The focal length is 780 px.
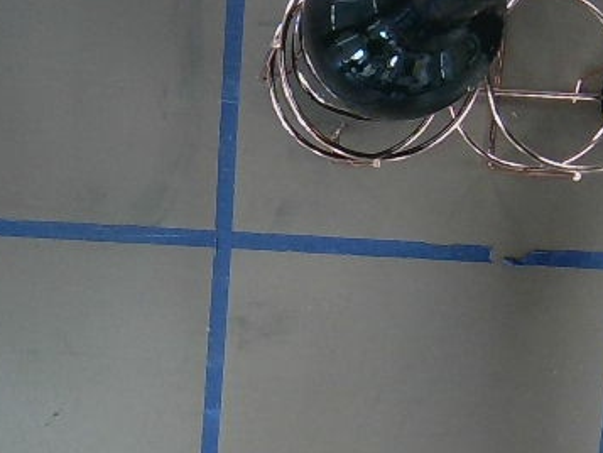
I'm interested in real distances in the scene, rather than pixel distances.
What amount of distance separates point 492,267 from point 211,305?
163 mm

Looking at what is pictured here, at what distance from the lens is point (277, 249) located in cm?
45.0

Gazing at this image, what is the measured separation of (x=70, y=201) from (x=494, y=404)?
0.275 m

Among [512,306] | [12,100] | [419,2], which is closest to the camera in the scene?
[419,2]

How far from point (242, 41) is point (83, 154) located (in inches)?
4.27

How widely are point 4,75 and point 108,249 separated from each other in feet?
0.367

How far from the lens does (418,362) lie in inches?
18.23

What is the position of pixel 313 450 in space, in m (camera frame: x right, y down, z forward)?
(0.007, 0.134, 0.462)

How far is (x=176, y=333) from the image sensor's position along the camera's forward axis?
44.8 cm

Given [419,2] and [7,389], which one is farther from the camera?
[7,389]

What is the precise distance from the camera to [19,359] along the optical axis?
0.441 metres

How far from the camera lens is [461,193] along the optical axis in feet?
1.498

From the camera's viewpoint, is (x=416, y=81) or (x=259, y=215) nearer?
(x=416, y=81)

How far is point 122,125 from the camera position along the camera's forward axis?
43.6cm

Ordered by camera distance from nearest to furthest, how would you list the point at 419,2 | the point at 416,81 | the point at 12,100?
the point at 419,2
the point at 416,81
the point at 12,100

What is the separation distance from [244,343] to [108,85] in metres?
0.166

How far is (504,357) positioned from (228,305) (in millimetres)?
165

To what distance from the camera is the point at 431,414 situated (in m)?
0.467

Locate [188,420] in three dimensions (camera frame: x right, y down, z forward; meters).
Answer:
(-0.067, 0.115, 0.453)

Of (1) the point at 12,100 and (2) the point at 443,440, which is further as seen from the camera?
(2) the point at 443,440

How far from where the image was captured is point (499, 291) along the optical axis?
1.521 feet

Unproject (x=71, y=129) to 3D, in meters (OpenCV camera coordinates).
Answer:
(-0.129, -0.055, 0.433)

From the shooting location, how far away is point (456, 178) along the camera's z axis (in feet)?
1.495
